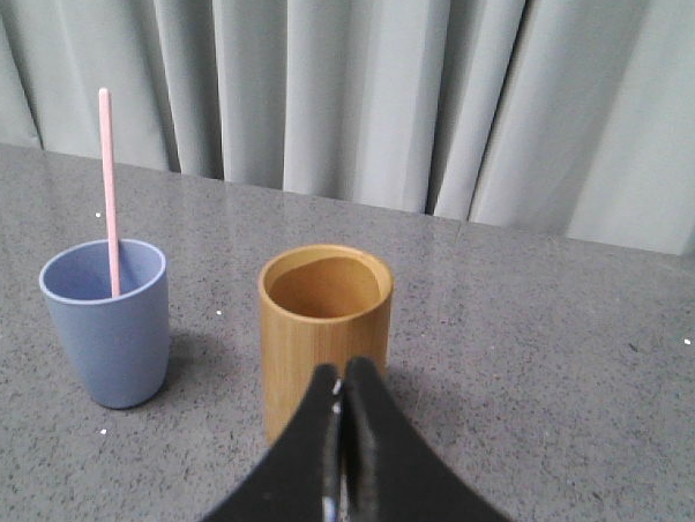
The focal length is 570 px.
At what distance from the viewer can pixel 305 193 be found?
2.406ft

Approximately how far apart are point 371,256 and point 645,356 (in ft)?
0.94

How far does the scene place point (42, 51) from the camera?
2.435 ft

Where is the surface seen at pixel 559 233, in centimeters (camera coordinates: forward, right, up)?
(71.0, 26.2, 3.4)

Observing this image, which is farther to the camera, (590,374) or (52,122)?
(52,122)

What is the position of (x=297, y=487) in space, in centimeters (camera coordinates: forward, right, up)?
(7.1, -0.6, -2.8)

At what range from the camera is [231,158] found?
2.439 feet

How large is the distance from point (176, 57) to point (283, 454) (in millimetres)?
695

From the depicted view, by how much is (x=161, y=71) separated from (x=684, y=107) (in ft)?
1.97

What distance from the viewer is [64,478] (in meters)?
0.36

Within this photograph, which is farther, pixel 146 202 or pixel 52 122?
pixel 52 122

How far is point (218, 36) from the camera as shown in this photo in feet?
2.17

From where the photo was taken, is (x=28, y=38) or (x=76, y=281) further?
(x=28, y=38)

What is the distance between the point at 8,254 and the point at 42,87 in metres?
0.31

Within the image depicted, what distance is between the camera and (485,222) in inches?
26.94

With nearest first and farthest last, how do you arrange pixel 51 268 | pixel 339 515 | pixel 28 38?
1. pixel 339 515
2. pixel 51 268
3. pixel 28 38

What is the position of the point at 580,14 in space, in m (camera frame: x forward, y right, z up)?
(0.557, 0.227, 0.240)

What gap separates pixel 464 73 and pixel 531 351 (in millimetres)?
311

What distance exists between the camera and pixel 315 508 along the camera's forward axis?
0.07 metres

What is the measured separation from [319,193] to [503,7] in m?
0.30

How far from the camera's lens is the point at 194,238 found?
619 mm

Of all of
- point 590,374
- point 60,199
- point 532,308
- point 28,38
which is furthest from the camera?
point 28,38

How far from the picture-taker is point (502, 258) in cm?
61.5
